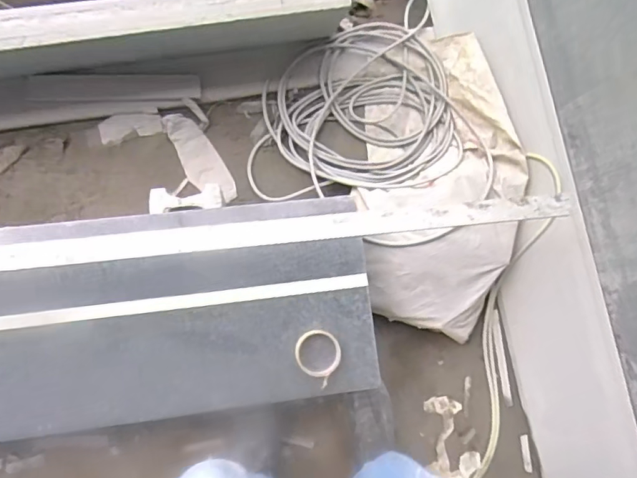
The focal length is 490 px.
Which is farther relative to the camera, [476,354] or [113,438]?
[476,354]

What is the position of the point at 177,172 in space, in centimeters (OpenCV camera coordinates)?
(-34.3, -16.2, 119.3)

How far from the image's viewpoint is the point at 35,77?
1.181 m

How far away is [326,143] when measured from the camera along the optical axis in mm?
1207

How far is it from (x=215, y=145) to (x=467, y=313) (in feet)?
2.371

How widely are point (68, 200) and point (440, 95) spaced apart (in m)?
0.935

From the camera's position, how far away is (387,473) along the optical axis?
850 millimetres

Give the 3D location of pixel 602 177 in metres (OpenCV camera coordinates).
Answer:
(0.572, -0.124, 0.983)

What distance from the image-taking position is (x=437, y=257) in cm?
107.1

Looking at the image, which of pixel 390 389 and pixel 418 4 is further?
pixel 418 4

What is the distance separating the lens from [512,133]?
3.534 feet

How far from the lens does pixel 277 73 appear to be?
3.895 feet

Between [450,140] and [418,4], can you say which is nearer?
[450,140]

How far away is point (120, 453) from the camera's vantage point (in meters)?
1.069

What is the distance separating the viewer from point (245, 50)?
46.01 inches

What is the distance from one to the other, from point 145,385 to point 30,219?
1.714 ft

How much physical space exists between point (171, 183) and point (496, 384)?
36.67 inches

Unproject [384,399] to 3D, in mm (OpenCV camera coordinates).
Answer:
(150, 363, 1114)

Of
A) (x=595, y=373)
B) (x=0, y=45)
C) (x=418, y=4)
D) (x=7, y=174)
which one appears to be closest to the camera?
(x=0, y=45)

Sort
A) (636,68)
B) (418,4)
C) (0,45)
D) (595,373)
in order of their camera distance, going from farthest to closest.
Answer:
(418,4) → (595,373) → (0,45) → (636,68)

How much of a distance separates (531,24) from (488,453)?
991mm

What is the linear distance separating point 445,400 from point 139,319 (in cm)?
73.1

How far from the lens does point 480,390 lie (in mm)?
1196
